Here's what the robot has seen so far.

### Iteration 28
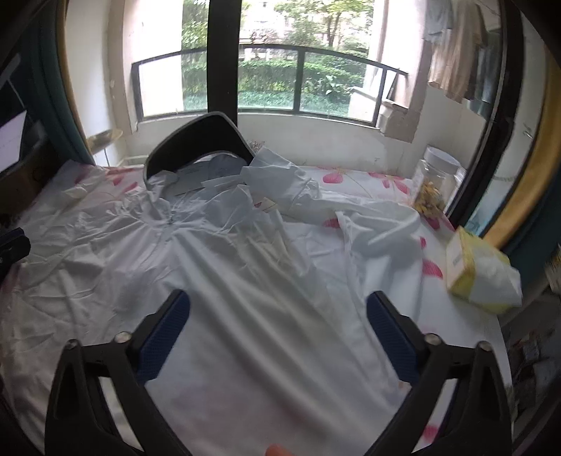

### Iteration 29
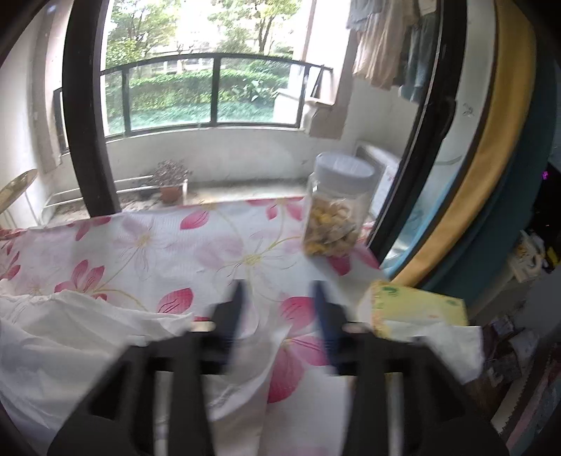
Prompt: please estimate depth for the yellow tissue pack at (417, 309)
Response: 15.0 cm

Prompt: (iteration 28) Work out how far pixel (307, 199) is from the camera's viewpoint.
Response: 28.7 cm

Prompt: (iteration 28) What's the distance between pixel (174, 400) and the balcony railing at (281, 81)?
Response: 189.9 cm

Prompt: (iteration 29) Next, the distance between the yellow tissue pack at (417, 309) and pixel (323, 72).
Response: 197.4 cm

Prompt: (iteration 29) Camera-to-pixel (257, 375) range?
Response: 14.4 cm

